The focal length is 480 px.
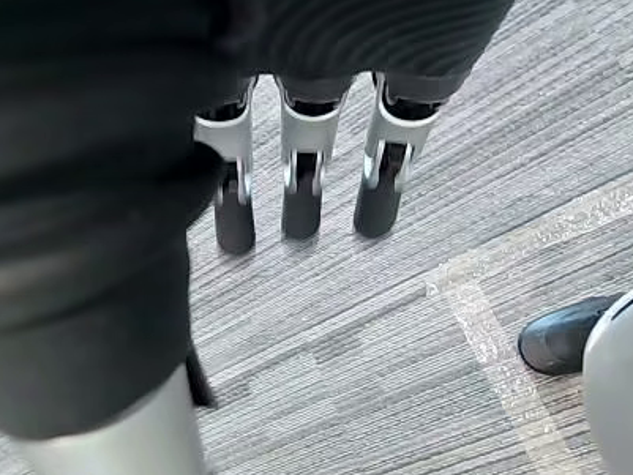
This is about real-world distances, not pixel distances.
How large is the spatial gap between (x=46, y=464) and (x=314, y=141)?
0.102 metres

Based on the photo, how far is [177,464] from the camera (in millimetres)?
68

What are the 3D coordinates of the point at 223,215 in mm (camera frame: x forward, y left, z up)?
(157, 31, 8)

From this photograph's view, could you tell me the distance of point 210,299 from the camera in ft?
2.264

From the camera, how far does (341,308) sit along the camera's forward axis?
24.32 inches

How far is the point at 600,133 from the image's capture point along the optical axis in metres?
0.532

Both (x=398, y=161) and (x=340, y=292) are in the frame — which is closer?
(x=398, y=161)

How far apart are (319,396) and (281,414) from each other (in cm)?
6.1

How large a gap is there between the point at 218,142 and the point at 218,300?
1.920ft

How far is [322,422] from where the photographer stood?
2.016 ft

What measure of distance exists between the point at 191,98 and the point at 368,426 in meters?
0.602

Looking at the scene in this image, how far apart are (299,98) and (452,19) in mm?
37

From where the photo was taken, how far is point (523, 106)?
560 millimetres

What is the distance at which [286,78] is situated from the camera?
3.05 inches

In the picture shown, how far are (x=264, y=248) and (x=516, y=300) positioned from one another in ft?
1.047

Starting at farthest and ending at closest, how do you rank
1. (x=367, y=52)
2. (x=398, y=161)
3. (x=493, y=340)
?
(x=493, y=340)
(x=398, y=161)
(x=367, y=52)

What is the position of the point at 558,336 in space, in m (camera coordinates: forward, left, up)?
(0.505, -0.242, -0.100)

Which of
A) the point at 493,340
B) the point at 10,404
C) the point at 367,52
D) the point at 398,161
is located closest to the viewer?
the point at 10,404

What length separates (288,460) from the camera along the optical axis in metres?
0.628

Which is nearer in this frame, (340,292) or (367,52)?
(367,52)

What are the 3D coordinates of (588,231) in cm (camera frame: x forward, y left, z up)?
(52.9, -28.3, 0.7)

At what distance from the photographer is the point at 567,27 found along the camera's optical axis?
0.552 metres

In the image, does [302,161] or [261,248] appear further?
[261,248]
